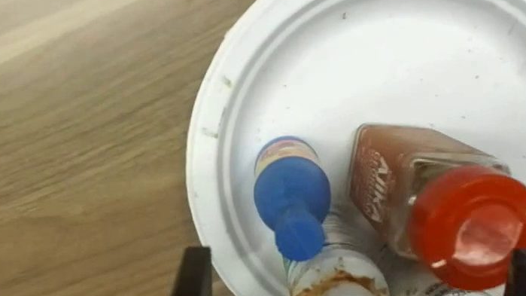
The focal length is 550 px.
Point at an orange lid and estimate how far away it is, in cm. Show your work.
Location: (476, 212)
Endpoints: (432, 270), (514, 179)
Span in the image = sqrt((514 - 432)**2 + (270 - 179)**2) = 122 px
Real span ~ 4.1 cm
Distance = focal length * real span / span in the image = 550 * 4.1 / 122 = 18.5 cm
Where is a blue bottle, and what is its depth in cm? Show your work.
Location: (293, 188)
Endpoints: (254, 198), (330, 198)
Span in the image = 330 - 254 = 76 px
Real span ~ 3.2 cm
Distance = focal length * real span / span in the image = 550 * 3.2 / 76 = 23.2 cm
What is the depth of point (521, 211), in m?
0.18
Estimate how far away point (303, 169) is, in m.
0.23
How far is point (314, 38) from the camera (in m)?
0.27
